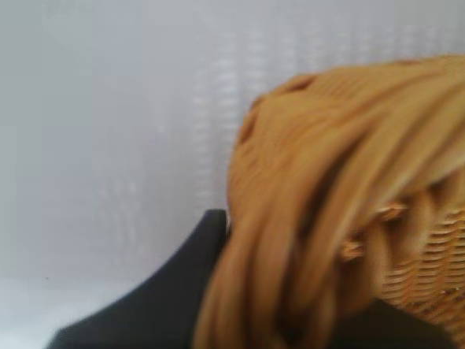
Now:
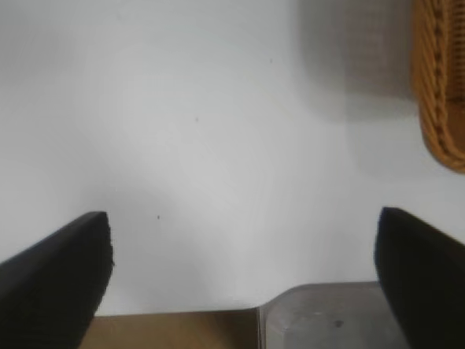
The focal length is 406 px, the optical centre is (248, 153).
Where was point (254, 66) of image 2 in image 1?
out of view
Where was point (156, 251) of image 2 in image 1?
out of view
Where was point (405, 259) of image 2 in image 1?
on the gripper
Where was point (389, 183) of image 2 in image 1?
out of view
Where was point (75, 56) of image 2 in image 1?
out of view
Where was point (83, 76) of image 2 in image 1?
out of view
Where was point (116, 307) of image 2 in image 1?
out of view
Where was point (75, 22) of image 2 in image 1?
out of view
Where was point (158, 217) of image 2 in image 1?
out of view
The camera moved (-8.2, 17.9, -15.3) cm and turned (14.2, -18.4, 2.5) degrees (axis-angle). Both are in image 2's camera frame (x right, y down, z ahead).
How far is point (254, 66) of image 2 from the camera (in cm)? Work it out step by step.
Match in image 1: out of view, so can't triangulate
Depth by eye ≈ 32.0 cm
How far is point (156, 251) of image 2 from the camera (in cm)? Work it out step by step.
Match in image 1: out of view, so can't triangulate
Depth by eye ≈ 34.7 cm
